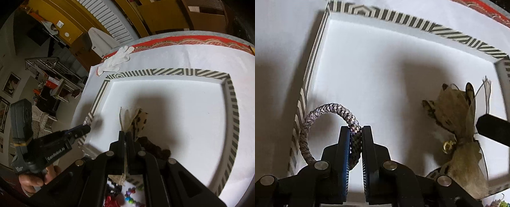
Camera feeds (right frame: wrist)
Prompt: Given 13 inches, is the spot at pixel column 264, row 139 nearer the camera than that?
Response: Yep

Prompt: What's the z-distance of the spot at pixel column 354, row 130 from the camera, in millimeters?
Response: It's 119 millimeters away.

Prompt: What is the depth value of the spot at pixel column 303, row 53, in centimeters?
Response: 19 centimeters, roughly.

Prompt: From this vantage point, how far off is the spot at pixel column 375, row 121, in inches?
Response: Its depth is about 7 inches.

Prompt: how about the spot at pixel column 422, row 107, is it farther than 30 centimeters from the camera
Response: Nope

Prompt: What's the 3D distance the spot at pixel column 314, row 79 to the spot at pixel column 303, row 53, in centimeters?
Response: About 4 centimeters.

